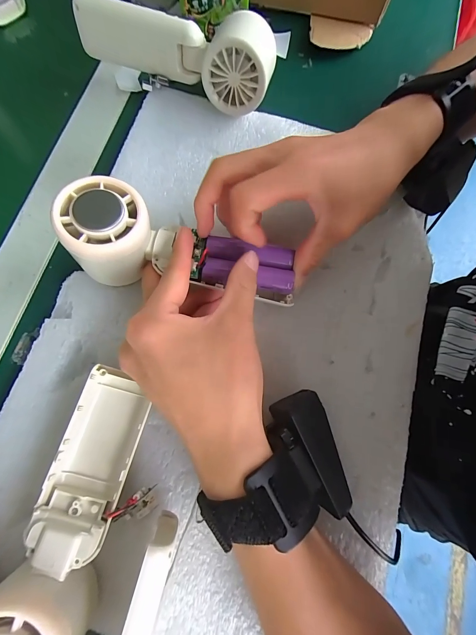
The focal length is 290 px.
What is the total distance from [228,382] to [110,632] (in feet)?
0.573

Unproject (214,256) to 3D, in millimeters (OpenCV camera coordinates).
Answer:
(-17, -44, 210)

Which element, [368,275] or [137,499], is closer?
[137,499]

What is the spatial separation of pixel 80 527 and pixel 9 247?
0.212m

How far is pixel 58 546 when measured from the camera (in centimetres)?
15.7

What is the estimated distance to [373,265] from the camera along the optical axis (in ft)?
0.786

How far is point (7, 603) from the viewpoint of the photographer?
5.31 inches

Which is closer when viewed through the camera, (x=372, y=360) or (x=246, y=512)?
(x=246, y=512)

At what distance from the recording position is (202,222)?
7.90 inches

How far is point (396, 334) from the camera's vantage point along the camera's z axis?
0.747ft

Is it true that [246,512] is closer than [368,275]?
Yes

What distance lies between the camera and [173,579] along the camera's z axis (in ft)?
0.601

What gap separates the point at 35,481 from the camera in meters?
0.185

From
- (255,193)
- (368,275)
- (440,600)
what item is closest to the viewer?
(255,193)

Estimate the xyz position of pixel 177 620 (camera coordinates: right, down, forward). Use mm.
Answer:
(-37, 185, 179)

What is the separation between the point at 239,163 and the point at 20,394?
21.4 centimetres

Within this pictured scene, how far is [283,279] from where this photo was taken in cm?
21.2

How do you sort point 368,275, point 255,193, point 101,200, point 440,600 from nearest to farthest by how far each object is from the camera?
point 255,193 → point 101,200 → point 368,275 → point 440,600

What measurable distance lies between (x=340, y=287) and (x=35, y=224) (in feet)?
0.842

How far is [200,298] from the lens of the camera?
0.719 feet

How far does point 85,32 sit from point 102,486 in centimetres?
35.3

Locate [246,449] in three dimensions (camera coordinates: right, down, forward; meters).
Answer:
(0.004, 0.064, 0.142)

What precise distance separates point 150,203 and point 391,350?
22.6 cm
